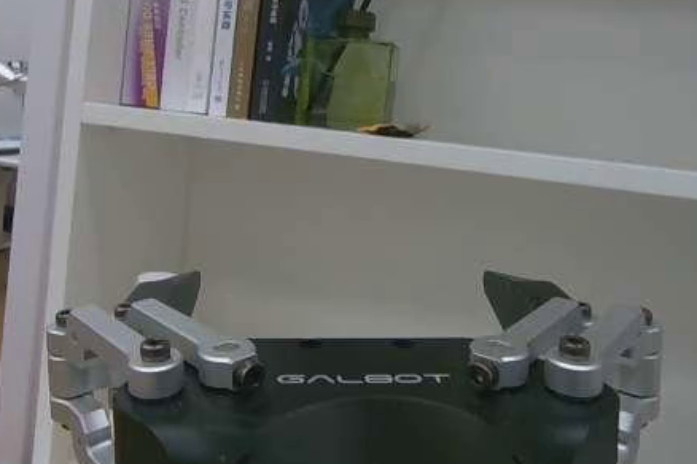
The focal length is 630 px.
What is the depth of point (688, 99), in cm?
63.5
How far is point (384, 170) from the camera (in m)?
0.718
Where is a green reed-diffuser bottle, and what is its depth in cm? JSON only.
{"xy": [349, 69], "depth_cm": 60.1}
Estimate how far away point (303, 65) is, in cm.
60.9
